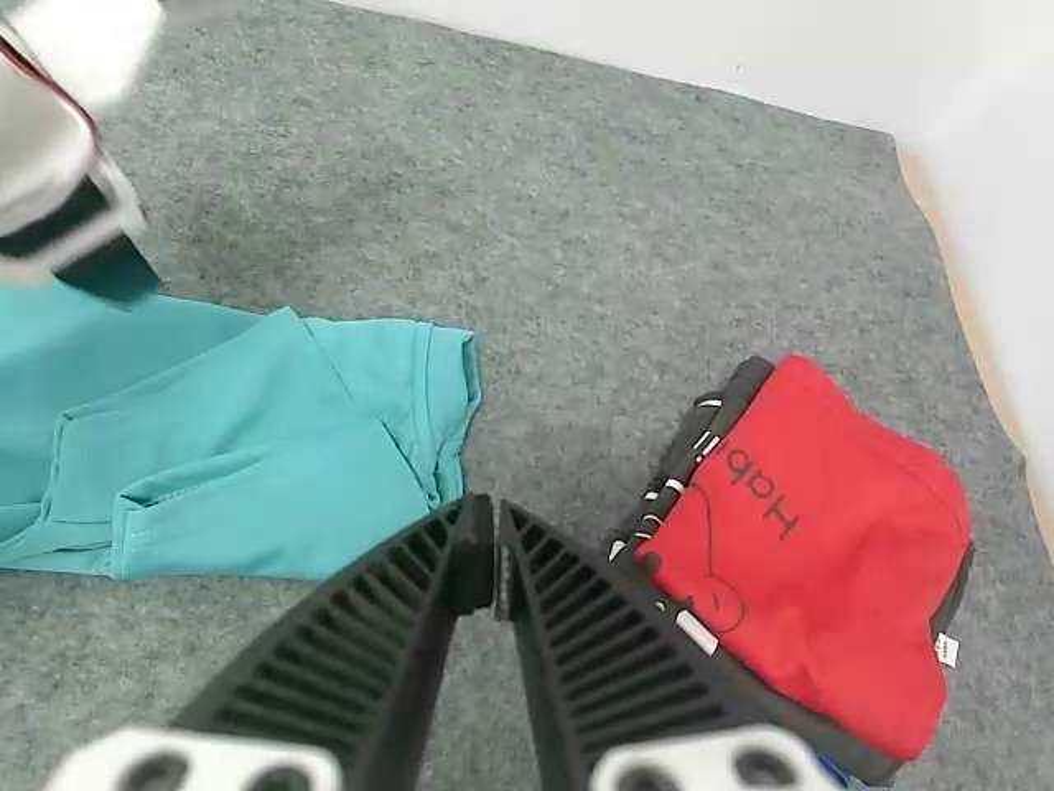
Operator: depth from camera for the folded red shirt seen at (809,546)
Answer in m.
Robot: The distance from the camera to the folded red shirt seen at (809,546) is 0.363 m.
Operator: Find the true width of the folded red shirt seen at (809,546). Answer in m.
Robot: The folded red shirt seen at (809,546) is approximately 0.130 m in width.
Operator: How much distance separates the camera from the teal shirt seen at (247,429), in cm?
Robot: The teal shirt seen at (247,429) sits 33.0 cm from the camera.
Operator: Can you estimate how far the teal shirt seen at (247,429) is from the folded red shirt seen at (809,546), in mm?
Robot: The folded red shirt seen at (809,546) and the teal shirt seen at (247,429) are 270 mm apart.
